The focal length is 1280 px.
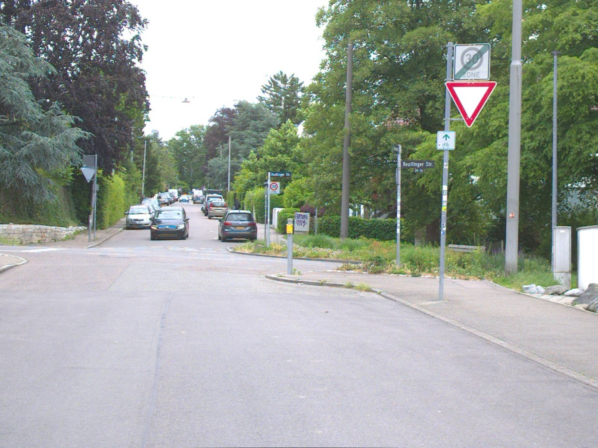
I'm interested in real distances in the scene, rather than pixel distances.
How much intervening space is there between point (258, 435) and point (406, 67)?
1965 inches

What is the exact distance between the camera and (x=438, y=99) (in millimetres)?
59025

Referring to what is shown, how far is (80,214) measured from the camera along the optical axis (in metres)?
74.6

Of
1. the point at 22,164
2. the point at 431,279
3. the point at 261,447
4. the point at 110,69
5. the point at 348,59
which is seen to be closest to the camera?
the point at 261,447

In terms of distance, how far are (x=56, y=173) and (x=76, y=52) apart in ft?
32.1

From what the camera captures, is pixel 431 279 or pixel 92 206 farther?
pixel 92 206

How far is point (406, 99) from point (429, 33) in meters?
3.08

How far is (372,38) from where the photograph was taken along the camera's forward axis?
5653 centimetres

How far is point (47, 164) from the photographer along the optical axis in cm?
5860

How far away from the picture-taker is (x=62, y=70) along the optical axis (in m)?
60.4

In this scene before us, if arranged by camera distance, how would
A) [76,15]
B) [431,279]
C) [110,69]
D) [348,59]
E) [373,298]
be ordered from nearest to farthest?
1. [373,298]
2. [431,279]
3. [348,59]
4. [76,15]
5. [110,69]

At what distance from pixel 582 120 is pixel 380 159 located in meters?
14.2

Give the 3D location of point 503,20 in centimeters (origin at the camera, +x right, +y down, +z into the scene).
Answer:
(903, -893, 5659)

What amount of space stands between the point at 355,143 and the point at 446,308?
123ft

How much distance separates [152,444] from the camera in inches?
321

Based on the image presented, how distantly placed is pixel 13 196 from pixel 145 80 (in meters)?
18.6

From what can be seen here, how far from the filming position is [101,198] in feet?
257

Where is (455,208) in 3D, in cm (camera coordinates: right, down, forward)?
(682, -66, 5606)

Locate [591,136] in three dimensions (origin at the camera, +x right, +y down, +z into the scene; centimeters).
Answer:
(969, -287, 4248)

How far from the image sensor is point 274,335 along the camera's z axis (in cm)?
1527

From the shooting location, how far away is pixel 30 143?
56935mm

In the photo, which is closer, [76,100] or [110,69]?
[76,100]
